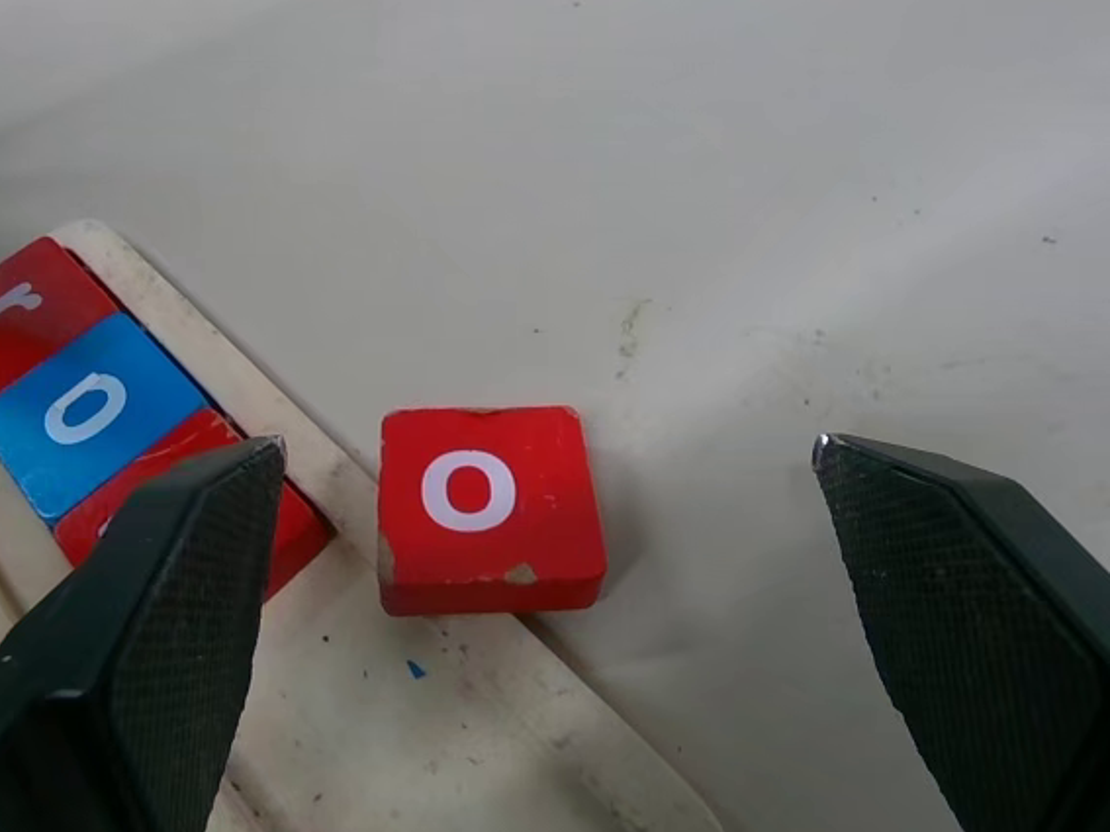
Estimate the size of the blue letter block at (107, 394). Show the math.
Real size ≈ 3.1 cm
Endpoints: (11, 470), (162, 353)
Size in the image = √((162 - 11)² + (470 - 353)²) = 191 px
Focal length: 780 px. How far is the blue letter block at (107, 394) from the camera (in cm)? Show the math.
Depth = focal length × real size / size in the image = 780 × 3.1 / 191 = 12.7 cm
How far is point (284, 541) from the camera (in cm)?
11.2
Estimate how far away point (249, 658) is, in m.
0.084
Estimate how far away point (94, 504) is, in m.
0.119
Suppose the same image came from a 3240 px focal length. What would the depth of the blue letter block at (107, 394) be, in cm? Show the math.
Depth = focal length × real size / size in the image = 3240 × 3.1 / 191 = 52.6 cm
